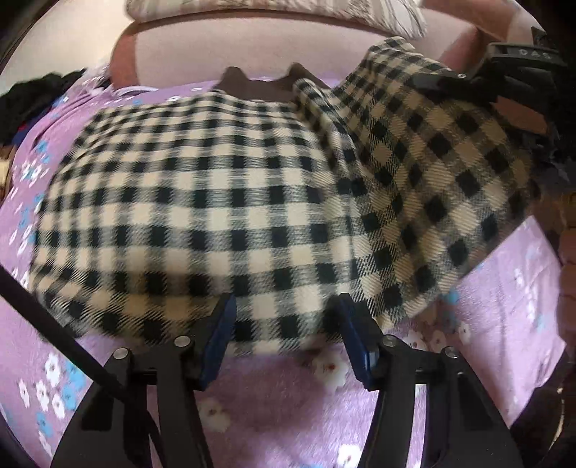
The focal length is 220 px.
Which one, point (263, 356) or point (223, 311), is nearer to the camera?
point (223, 311)

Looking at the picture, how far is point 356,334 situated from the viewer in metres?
0.08

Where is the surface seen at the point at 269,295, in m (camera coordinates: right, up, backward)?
(-0.009, -0.032, -0.124)

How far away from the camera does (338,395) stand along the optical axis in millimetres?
107

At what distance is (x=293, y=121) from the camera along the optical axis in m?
0.20

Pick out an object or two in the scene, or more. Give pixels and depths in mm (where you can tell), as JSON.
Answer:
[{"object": "padded headboard", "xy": [252, 47]}, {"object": "checked garment", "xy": [223, 202], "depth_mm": 135}, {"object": "purple flowered bedsheet", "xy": [274, 403], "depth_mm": 102}]

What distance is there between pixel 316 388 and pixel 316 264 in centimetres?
7.7

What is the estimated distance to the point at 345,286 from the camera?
13.2cm

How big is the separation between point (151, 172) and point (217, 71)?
0.39 meters

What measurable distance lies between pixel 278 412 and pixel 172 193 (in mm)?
147

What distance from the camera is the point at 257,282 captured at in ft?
0.41

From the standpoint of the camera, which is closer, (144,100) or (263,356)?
(263,356)

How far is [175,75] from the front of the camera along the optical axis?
33.6 centimetres

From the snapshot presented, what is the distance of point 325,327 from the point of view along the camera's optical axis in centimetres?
12.4

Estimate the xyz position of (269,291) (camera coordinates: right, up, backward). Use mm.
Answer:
(-9, -29, -125)

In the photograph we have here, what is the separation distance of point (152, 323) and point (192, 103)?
0.21 meters

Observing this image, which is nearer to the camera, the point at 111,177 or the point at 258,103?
the point at 111,177

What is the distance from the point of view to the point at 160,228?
0.12 m
